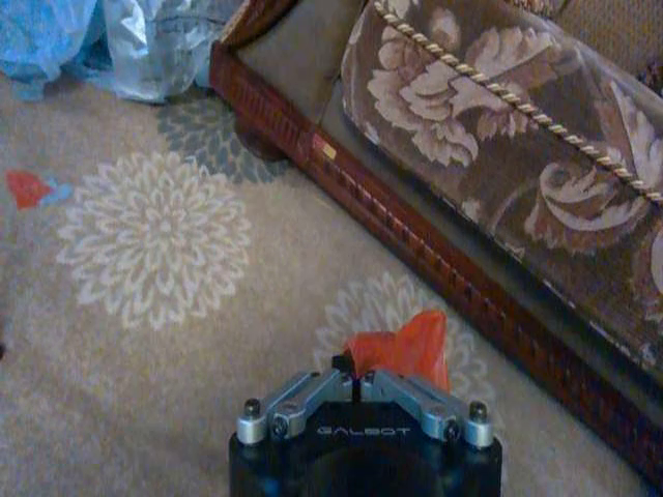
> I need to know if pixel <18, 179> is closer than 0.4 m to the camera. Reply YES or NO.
NO
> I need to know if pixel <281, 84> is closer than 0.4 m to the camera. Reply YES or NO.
NO
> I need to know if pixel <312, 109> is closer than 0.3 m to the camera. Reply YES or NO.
NO
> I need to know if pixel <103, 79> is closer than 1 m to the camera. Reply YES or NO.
YES
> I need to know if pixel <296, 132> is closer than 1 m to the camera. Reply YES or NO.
YES
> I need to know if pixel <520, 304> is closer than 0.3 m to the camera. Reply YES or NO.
NO
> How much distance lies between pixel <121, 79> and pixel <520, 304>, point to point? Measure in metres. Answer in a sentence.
From pixel <121, 79> to pixel <520, 304> it is 0.924 m.
